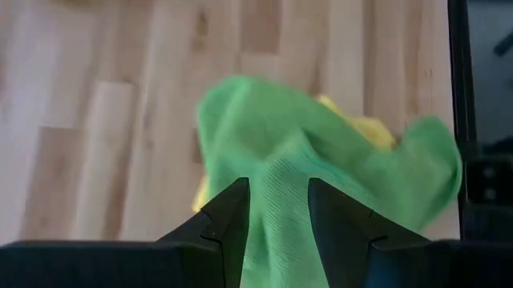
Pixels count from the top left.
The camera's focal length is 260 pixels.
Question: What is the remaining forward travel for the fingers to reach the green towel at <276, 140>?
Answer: ~96 mm

